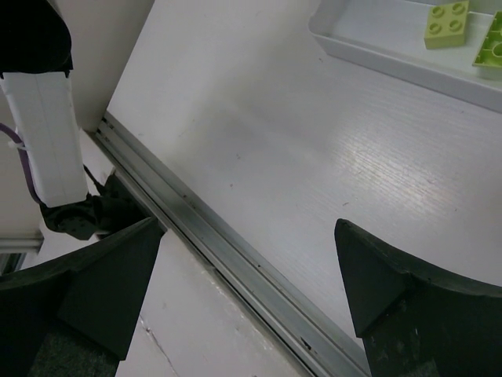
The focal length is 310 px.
Operator: Along the viewing direction, how far away is the green brick at (447, 20) (centimeters)? Write numbers in words.
Robot: Twenty-eight centimetres.
Operator: Compared with the jaws, is the green brick at (447, 20) on the left or the right?
Robot: Right.
